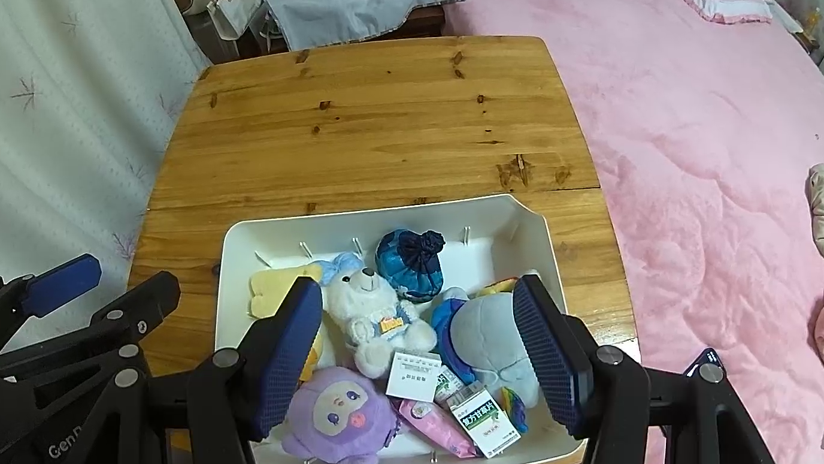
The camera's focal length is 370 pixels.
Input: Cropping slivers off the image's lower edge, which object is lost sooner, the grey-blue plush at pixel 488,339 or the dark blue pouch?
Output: the grey-blue plush
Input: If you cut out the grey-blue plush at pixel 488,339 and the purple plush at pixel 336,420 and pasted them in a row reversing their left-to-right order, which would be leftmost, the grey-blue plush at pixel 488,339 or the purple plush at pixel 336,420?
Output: the grey-blue plush
